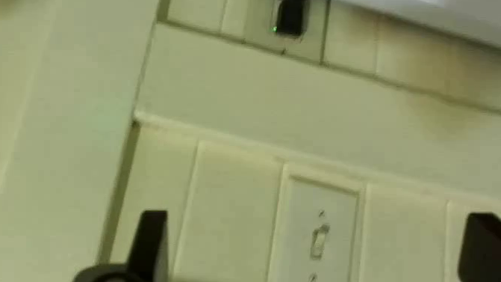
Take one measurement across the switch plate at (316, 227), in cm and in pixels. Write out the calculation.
Actual span ≈ 7.5 cm
Edge pixels: (274, 237), (355, 249)
Span in pixels = √((355 − 274)² + (249 − 237)²) = 82 px
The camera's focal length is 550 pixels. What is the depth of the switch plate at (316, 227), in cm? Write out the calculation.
Distance from the camera = focal length × actual span ÷ span in pixels = 550 × 7.5 ÷ 82 = 50.3 cm
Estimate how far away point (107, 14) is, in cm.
55.4
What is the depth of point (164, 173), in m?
0.499
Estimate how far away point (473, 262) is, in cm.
15.3
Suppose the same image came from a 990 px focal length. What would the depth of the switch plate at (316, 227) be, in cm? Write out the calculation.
Distance from the camera = focal length × actual span ÷ span in pixels = 990 × 7.5 ÷ 82 = 90.5 cm
